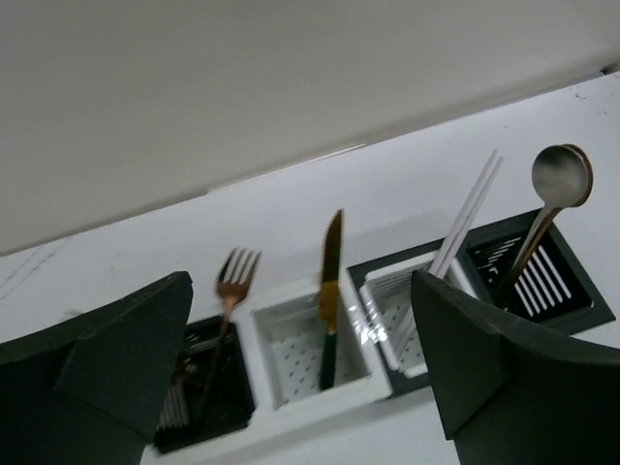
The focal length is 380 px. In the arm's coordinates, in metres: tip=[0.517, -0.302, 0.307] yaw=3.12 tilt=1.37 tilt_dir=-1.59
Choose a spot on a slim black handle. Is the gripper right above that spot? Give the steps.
Slim black handle: at (327, 362)
Where the gripper would land: (310, 373)
Gap right in the picture ≈ 0.017 m
Gap up in the picture ≈ 0.003 m
Picture right, in the arm's axes = (cos(yaw), sin(yaw)) = (cos(3.12), sin(3.12)) = (-1.000, 0.022)
Picture up, in the arm's axes = (-sin(yaw), cos(yaw)) = (-0.022, -1.000)
Move = gap right · picture right + gap up · picture up = 0.017 · (-1.000, 0.022) + 0.003 · (-0.022, -1.000) = (-0.017, -0.003) m
Target = tip + move = (0.517, -0.302) + (-0.017, -0.003) = (0.500, -0.305) m
Length of the move = √((-0.017)² + (-0.003)²) = 0.017 m
Lined up (within 0.02 m)? 0.017 < 0.02, so yes
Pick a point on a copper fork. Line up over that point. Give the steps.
Copper fork: at (233, 285)
Where the gripper would land: (310, 373)
Gap right in the picture ≈ -0.055 m
Gap up in the picture ≈ 0.046 m
Picture right, in the arm's axes = (cos(yaw), sin(yaw)) = (cos(3.12), sin(3.12)) = (-1.000, 0.022)
Picture up, in the arm's axes = (-sin(yaw), cos(yaw)) = (-0.022, -1.000)
Move = gap right · picture right + gap up · picture up = -0.055 · (-1.000, 0.022) + 0.046 · (-0.022, -1.000) = (0.054, -0.047) m
Target = tip + move = (0.517, -0.302) + (0.054, -0.047) = (0.571, -0.349) m
Length of the move = √(0.054² + (-0.047)²) = 0.072 m
Lined up before the move (within 0.02 m)? 0.072 ≥ 0.02, so no
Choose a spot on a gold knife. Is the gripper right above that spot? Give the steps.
Gold knife: at (330, 294)
Where the gripper would land: (310, 373)
Gap right in the picture ≈ 0.019 m
Gap up in the picture ≈ 0.045 m
Picture right, in the arm's axes = (cos(yaw), sin(yaw)) = (cos(3.12), sin(3.12)) = (-1.000, 0.022)
Picture up, in the arm's axes = (-sin(yaw), cos(yaw)) = (-0.022, -1.000)
Move = gap right · picture right + gap up · picture up = 0.019 · (-1.000, 0.022) + 0.045 · (-0.022, -1.000) = (-0.020, -0.045) m
Target = tip + move = (0.517, -0.302) + (-0.020, -0.045) = (0.497, -0.347) m
Length of the move = √((-0.020)² + (-0.045)²) = 0.049 m
Lined up (within 0.02 m)? 0.049 ≥ 0.02, so no
